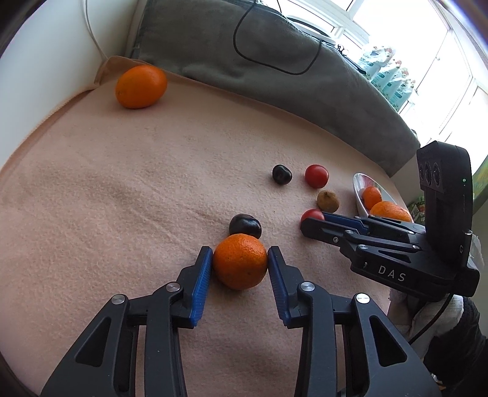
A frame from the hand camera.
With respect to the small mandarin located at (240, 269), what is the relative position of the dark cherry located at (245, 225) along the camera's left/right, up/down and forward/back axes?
0.2 inches right, 0.9 inches up, 1.3 inches forward
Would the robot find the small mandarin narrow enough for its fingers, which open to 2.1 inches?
yes
